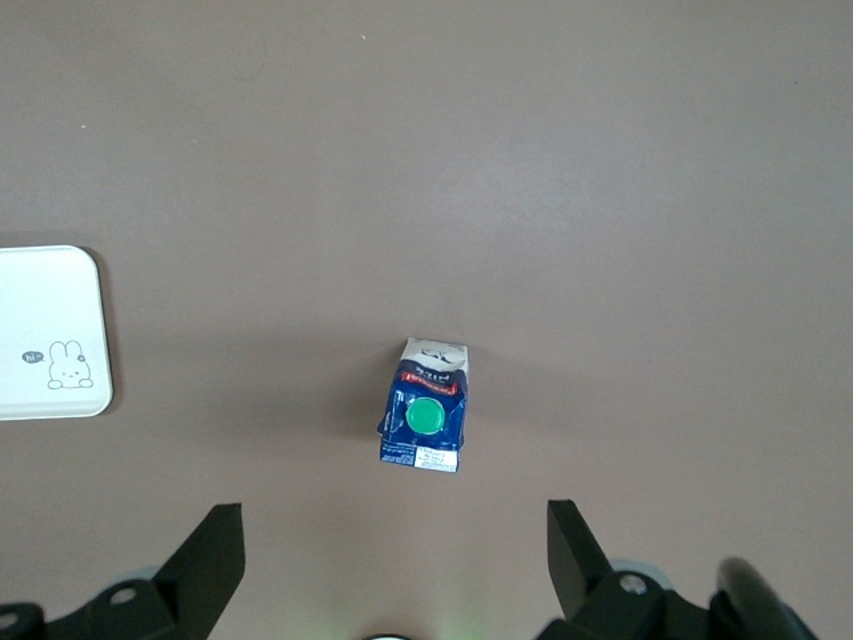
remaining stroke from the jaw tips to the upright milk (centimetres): 28.2
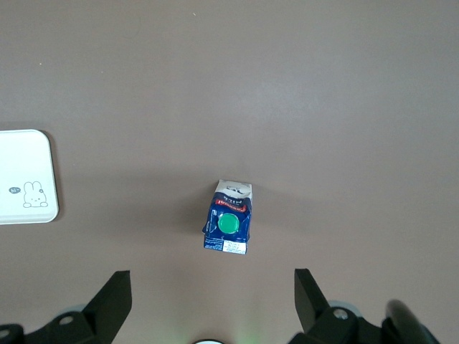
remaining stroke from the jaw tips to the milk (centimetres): 27.6
